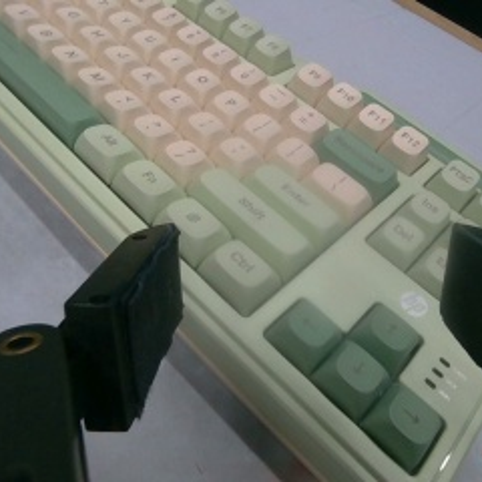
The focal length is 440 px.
<question>If the robot turns its camera a little to the left, does the keyboard seen at <159, 109> move toward the middle of the view?</question>
<answer>yes</answer>
<question>Does moving the green spacebar seen at <29, 77> a short way to the left in the image take it farther from the Ctrl key seen at <235, 272>?</question>
<answer>yes</answer>
<question>Would sliding the green spacebar seen at <29, 77> a little leftward in the image bring it nearer to the Ctrl key seen at <235, 272>?</question>
<answer>no</answer>
<question>If a grasp were aimed at the exact centre of this view, on which side of the gripper would the keyboard seen at <159, 109> be, left or right?</question>
<answer>left</answer>
